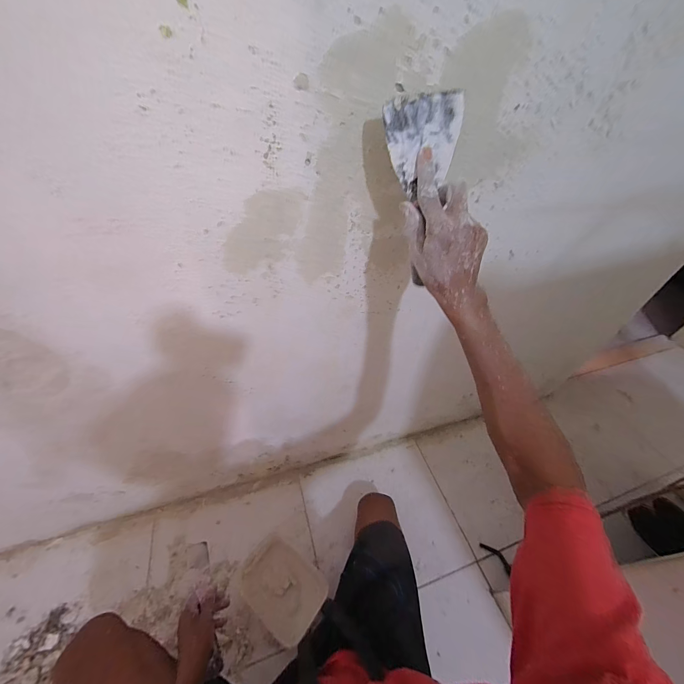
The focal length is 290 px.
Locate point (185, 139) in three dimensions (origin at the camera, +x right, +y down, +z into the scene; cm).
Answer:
(-15.1, -19.5, 28.1)

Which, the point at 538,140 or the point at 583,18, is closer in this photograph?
the point at 583,18

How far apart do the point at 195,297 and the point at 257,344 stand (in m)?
0.126

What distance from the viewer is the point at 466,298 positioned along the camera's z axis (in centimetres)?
33.1

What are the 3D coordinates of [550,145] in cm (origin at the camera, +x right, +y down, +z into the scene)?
(28.9, -27.3, 40.4)

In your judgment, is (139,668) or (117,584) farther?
(117,584)

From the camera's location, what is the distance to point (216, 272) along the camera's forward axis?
0.384 m

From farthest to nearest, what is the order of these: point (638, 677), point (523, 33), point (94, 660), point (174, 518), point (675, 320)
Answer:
point (675, 320) → point (174, 518) → point (94, 660) → point (523, 33) → point (638, 677)

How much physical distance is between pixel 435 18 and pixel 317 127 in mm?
143

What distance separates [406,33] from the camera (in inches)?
10.87

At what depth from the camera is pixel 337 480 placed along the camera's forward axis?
89.6 cm

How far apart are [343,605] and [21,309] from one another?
673mm

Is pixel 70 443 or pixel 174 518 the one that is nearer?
pixel 70 443

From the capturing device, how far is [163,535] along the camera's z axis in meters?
0.778

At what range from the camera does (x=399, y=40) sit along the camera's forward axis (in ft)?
0.913

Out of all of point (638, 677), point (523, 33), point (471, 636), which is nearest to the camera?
point (638, 677)

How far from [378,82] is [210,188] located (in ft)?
0.670

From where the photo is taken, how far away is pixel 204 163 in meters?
0.299

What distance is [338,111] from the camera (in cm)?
30.2

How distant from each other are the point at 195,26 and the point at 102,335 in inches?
14.50

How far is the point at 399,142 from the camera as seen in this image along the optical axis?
0.304 m

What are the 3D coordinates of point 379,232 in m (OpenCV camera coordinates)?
(0.053, -0.156, 0.414)

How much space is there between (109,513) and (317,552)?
0.537 meters
